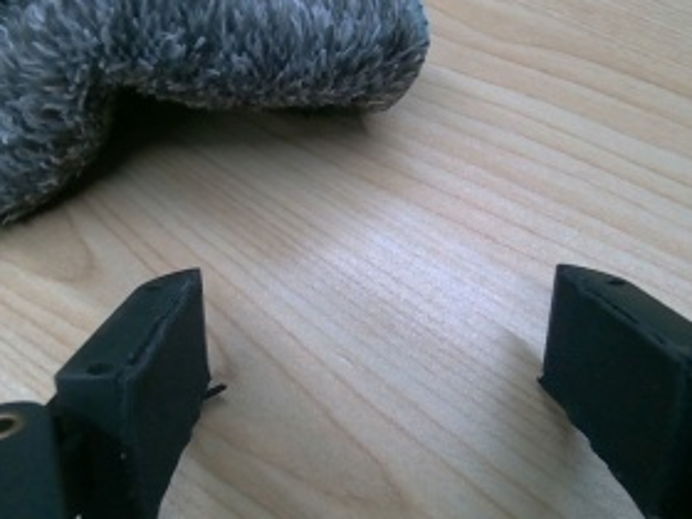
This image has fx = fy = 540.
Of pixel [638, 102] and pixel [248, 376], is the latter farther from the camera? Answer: no
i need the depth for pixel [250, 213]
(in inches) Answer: 5.0 in
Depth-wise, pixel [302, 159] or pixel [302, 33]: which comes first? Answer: pixel [302, 33]
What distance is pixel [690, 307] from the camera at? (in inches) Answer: 4.6 in
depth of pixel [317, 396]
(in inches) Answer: 4.1 in
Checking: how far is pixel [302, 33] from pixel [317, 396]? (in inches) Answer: 2.8 in
